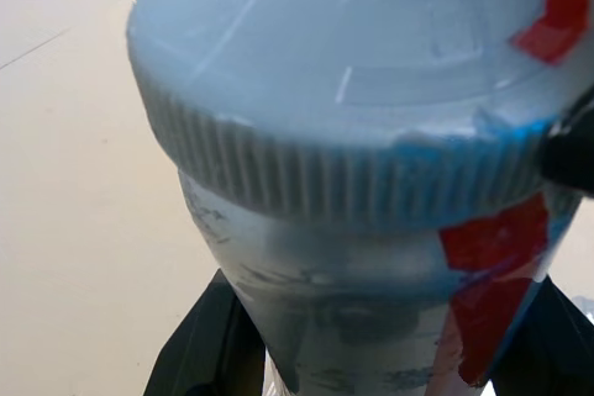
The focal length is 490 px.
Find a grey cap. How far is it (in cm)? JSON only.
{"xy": [355, 85], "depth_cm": 5.0}
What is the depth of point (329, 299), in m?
0.066
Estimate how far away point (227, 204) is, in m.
0.060
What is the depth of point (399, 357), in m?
0.078
